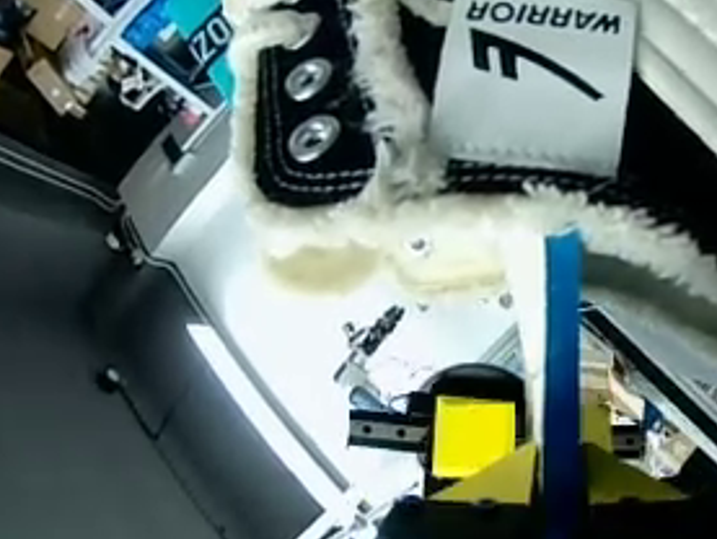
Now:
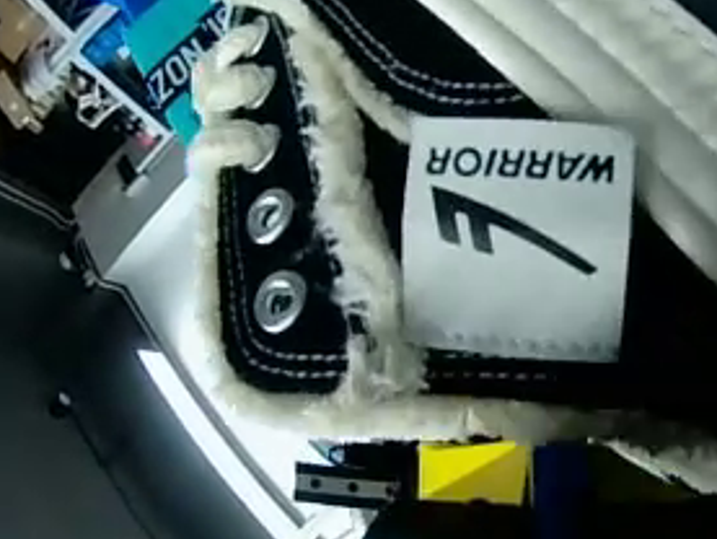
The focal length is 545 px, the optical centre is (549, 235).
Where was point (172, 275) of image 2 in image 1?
[220, 247]
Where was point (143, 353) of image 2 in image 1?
[192, 327]
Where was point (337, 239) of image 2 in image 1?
[372, 85]
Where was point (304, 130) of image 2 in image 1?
[343, 12]
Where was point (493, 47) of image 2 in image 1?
out of view
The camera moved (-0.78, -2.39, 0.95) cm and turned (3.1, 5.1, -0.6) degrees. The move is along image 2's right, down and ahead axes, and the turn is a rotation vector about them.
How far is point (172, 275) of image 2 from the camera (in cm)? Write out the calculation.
In image 1: (220, 247)
Lens distortion: too large to triangulate
Estimated depth ≈ 279.5 cm
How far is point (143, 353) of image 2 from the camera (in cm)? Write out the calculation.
In image 1: (192, 327)
Lens distortion: too large to triangulate
Estimated depth ≈ 242.7 cm
